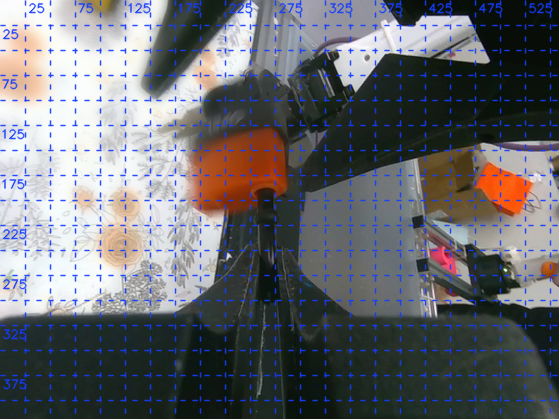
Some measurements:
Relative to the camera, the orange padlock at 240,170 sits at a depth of 13.5 cm.
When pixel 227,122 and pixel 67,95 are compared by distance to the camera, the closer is pixel 227,122.
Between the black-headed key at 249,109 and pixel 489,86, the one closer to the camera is pixel 489,86.
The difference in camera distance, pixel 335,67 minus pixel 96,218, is 9.4 cm.
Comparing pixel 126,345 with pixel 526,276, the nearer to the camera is pixel 126,345.
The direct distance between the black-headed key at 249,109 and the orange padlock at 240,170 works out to 3.0 cm.
